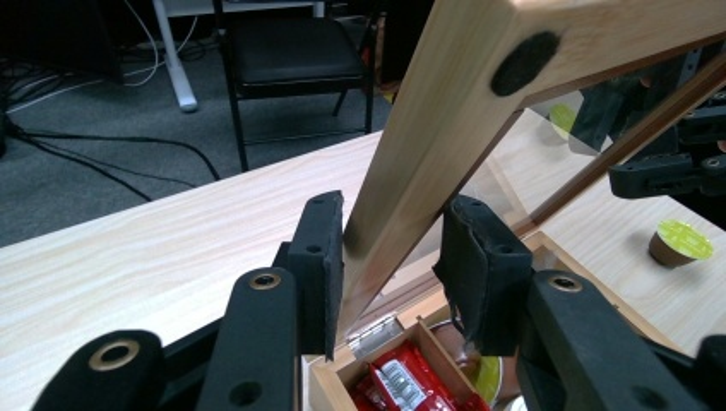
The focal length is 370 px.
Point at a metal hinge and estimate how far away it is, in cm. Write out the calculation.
Location: (384, 329)
Endpoints: (351, 349), (398, 322)
Size in pixels = √((398 − 351)² + (349 − 322)²) = 54 px
Actual size ≈ 3.7 cm
Distance from the camera = focal length × actual size ÷ size in pixels = 370 × 3.7 ÷ 54 = 25.4 cm
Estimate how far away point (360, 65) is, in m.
1.120
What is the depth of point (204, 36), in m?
2.006
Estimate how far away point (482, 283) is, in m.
0.077
